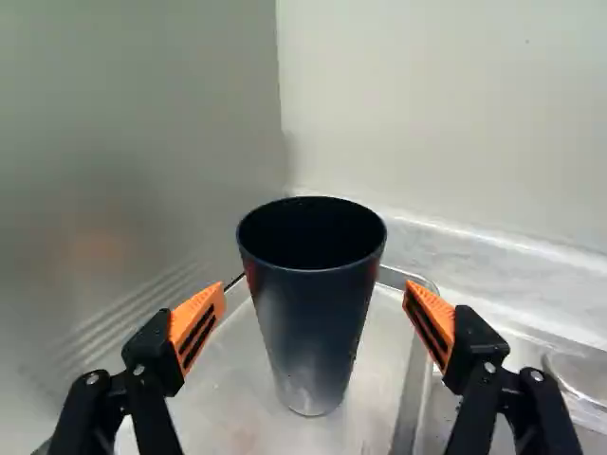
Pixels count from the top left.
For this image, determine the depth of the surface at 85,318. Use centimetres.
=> 15.8 centimetres
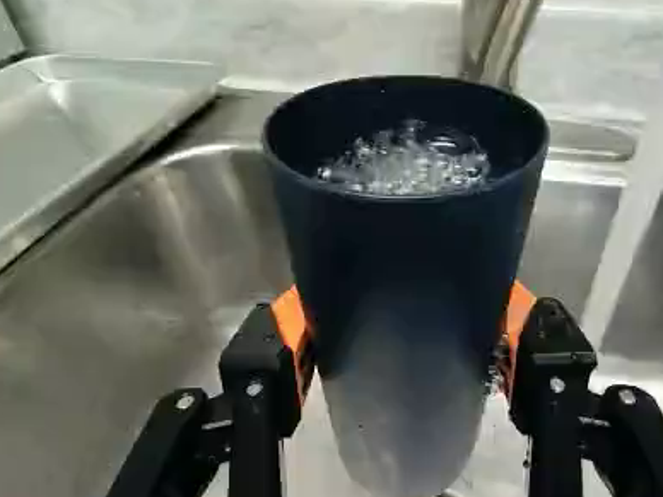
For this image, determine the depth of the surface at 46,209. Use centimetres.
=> 27.5 centimetres
